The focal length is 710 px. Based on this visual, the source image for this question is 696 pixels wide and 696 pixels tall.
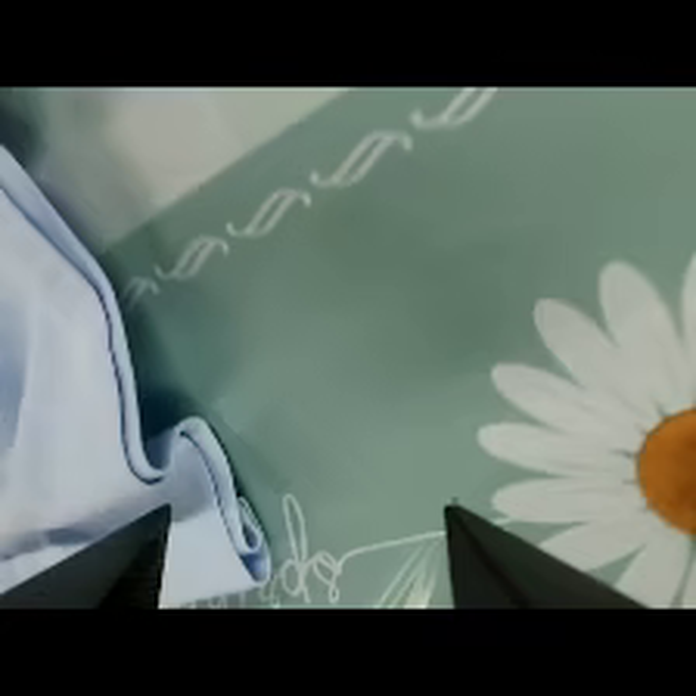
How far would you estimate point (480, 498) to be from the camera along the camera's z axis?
0.23 m

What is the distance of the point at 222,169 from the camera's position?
233mm

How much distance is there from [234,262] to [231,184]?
0.03 metres

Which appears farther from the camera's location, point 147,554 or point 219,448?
point 219,448

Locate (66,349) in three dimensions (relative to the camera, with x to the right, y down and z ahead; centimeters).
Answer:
(-9.7, -1.5, 29.3)

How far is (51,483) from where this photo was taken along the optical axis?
1.040 ft

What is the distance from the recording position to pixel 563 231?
0.619 ft

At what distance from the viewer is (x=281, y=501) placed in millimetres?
270

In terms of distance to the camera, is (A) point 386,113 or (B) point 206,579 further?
(B) point 206,579

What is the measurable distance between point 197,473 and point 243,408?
0.04m

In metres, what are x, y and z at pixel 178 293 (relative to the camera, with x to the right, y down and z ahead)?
(-0.045, -0.034, 0.258)

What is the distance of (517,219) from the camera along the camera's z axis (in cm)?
19.3

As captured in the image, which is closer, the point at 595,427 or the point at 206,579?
the point at 595,427

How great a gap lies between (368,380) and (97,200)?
12.1 cm

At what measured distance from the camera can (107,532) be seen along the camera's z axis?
1.040ft

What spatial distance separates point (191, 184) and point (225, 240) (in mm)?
22

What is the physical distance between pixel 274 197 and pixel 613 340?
0.360ft

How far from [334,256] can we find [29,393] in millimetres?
161

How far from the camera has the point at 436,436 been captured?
0.747 feet

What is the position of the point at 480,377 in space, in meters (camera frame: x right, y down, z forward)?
(0.053, -0.003, 0.214)

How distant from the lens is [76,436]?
0.981 feet
